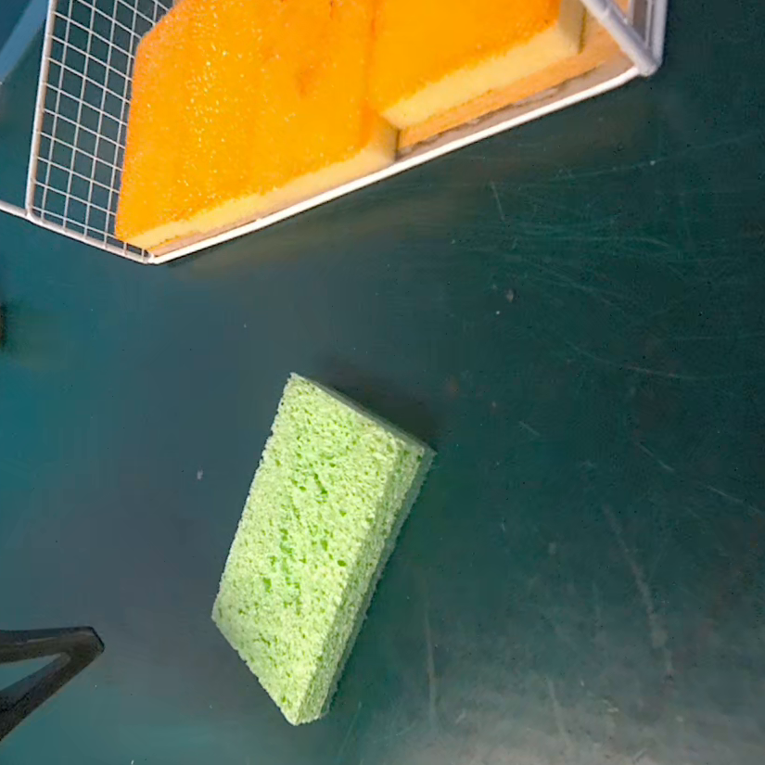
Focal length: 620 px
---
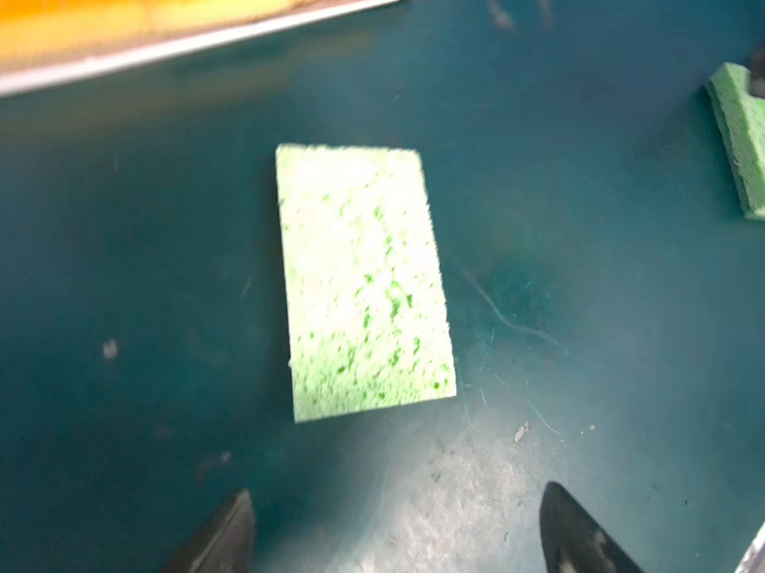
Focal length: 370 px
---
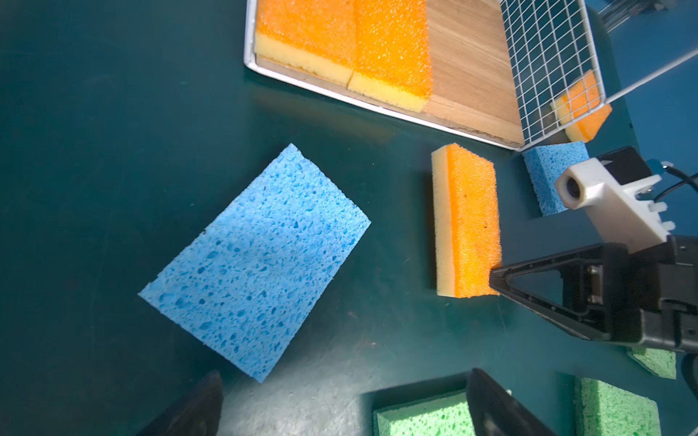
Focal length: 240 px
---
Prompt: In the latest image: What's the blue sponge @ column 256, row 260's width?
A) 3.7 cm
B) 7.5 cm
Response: B) 7.5 cm

